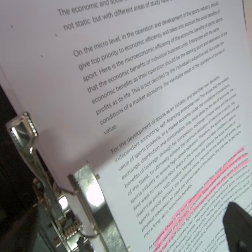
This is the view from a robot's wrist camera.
the metal clip at (99,217) to the files at (148,75) dist (mm): 87
camera-to-point (155,8) distance (mm): 123
point (187,14) depth estimate (mm): 140
